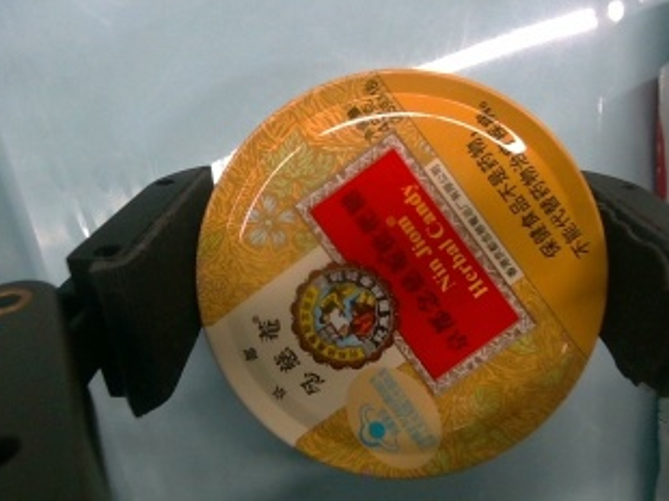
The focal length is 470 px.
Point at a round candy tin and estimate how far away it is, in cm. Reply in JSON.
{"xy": [400, 268], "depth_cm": 7.4}
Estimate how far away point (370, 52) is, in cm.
10.2
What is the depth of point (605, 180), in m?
0.085
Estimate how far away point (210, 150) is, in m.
0.105
